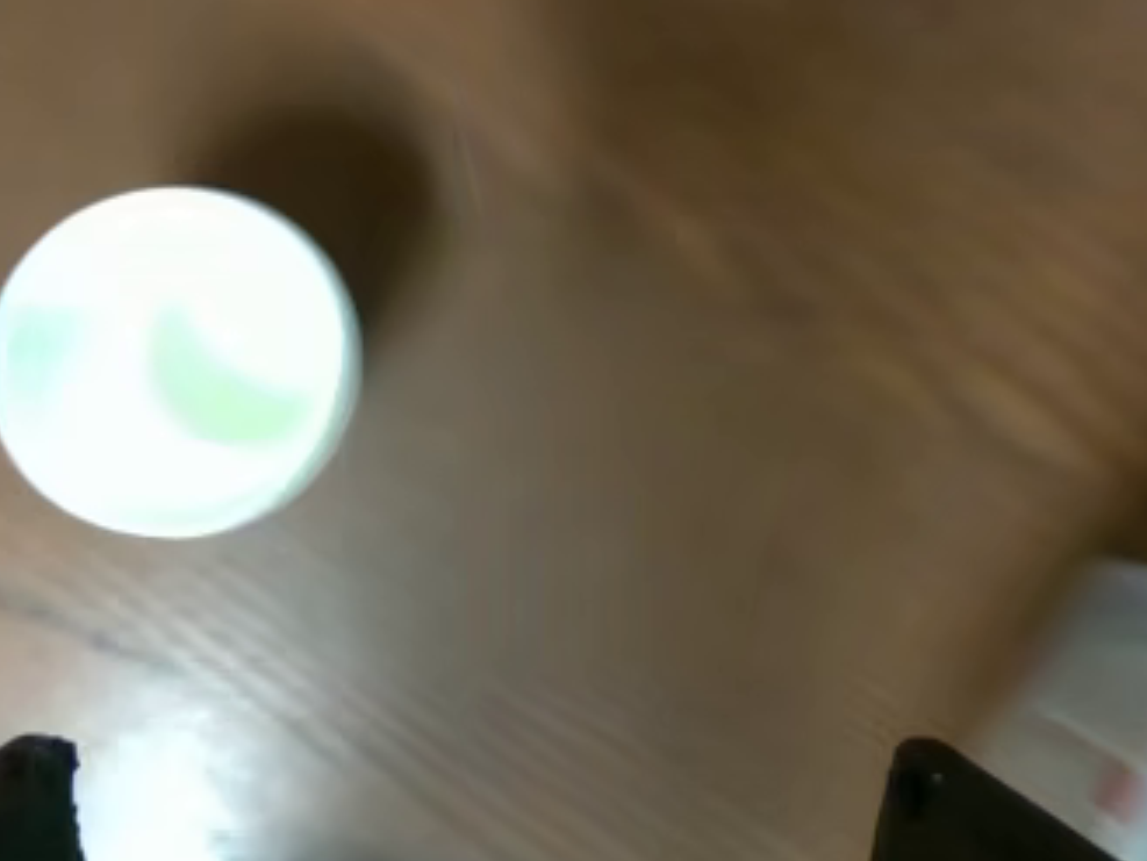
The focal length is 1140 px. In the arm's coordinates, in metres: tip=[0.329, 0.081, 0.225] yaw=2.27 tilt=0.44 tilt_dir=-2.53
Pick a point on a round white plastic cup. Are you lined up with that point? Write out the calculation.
Round white plastic cup: at (169, 367)
Going straight down, the gripper lands at: (428, 497)
Error right in the picture ~ -0.071 m
Error up in the picture ~ 0.036 m
Picture right, in the arm's axes = (cos(yaw), sin(yaw)) = (cos(2.27), sin(2.27)) = (-0.644, 0.765)
Picture up, in the arm's axes = (-sin(yaw), cos(yaw)) = (-0.765, -0.644)
Move = error right * picture right + error up * picture up = -0.071 * (-0.644, 0.765) + 0.036 * (-0.765, -0.644) = (0.018, -0.077) m
Target = tip + move = (0.329, 0.081) + (0.018, -0.077) = (0.347, 0.004) m
Distance to move = sqrt(0.018**2 + (-0.077)**2) = 0.079 m
Lined up (within 0.02 m)? 0.079 >= 0.02, so no
